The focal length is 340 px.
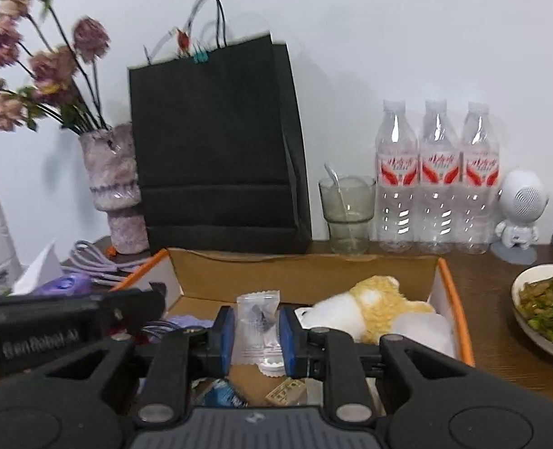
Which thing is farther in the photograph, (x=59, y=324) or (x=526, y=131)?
(x=526, y=131)

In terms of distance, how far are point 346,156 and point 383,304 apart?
0.296 metres

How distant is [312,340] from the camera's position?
0.100 meters

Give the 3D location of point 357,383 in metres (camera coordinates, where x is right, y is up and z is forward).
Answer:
(0.018, -0.035, 0.067)

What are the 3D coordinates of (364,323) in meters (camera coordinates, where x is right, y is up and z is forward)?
(0.080, -0.089, 0.287)

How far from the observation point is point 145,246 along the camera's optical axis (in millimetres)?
598

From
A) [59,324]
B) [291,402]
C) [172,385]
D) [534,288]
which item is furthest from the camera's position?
[534,288]

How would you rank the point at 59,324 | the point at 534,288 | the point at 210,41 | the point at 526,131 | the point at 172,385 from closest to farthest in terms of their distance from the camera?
the point at 172,385 → the point at 59,324 → the point at 534,288 → the point at 526,131 → the point at 210,41

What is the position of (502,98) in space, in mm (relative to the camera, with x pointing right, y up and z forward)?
(347, 193, 401)

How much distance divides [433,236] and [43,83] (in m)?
0.649

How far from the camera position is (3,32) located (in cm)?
32.1

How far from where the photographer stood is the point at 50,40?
59.1 cm

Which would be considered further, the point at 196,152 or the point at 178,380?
the point at 196,152

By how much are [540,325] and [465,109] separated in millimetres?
327

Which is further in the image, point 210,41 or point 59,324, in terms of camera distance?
point 210,41

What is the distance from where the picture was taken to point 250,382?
0.284 m

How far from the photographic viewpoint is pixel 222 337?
9.9 centimetres

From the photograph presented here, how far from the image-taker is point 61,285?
0.340m

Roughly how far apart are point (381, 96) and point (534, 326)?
376 millimetres

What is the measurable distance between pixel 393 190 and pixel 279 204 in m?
0.166

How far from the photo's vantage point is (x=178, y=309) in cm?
40.8

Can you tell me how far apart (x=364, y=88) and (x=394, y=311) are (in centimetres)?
34.4

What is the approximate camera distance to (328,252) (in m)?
0.523
